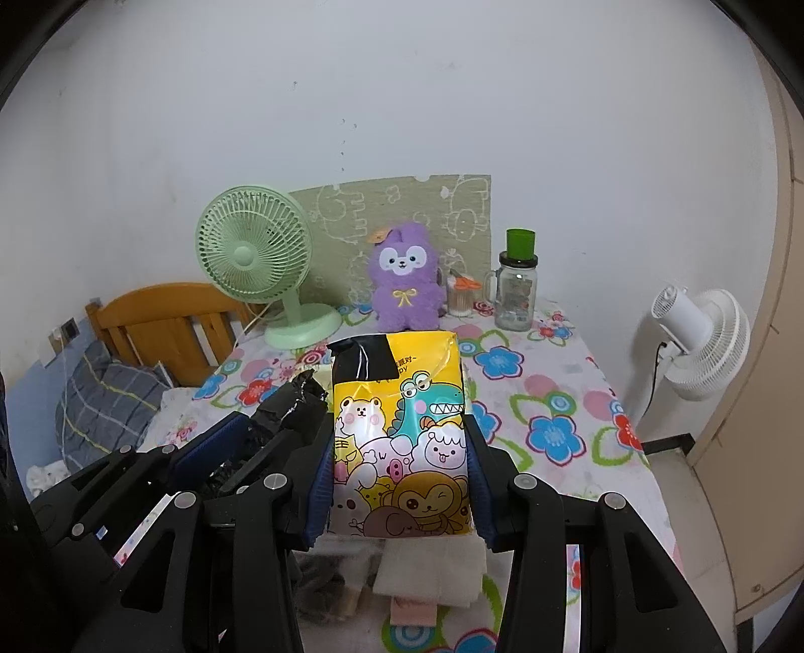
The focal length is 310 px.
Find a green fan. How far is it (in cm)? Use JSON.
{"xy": [252, 232], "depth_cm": 42.1}
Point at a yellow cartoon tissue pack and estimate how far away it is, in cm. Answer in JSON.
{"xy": [397, 386], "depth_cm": 10.3}
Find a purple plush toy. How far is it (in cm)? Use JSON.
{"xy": [408, 298], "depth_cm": 56.1}
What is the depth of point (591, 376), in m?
0.426
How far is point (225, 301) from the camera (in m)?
0.718
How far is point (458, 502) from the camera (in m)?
0.087
